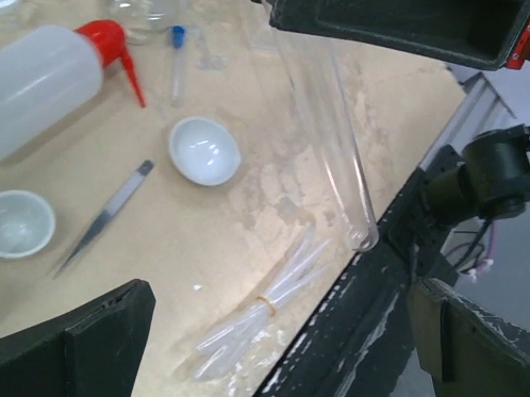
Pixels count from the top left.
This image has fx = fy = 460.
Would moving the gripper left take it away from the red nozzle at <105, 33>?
no
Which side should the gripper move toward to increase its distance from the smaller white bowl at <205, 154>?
right
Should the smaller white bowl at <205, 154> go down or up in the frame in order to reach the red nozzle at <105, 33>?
up
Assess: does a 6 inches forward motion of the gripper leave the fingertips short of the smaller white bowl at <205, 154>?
yes
